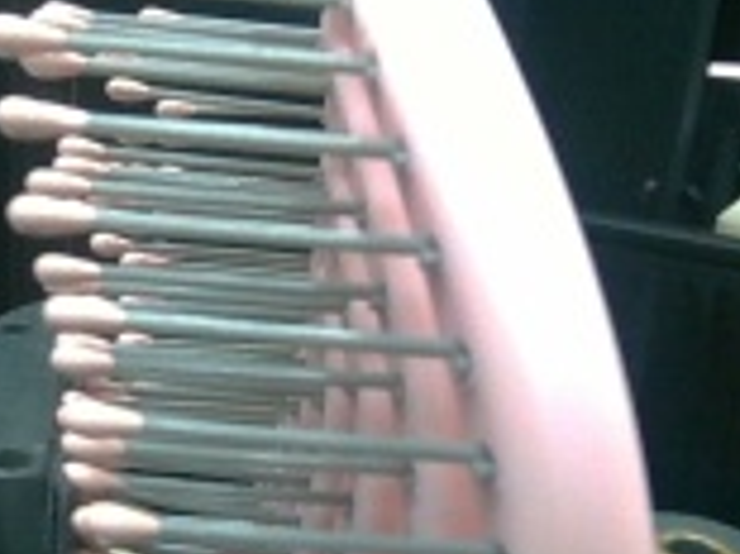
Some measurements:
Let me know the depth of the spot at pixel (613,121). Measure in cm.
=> 159.5 centimeters
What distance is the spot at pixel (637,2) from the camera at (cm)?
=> 156.4 centimeters
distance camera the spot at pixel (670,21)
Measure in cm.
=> 150.3 centimeters
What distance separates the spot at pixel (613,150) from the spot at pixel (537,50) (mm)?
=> 258 millimeters
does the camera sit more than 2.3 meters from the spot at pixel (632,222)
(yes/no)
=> no
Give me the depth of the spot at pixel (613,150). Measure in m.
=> 1.595 meters
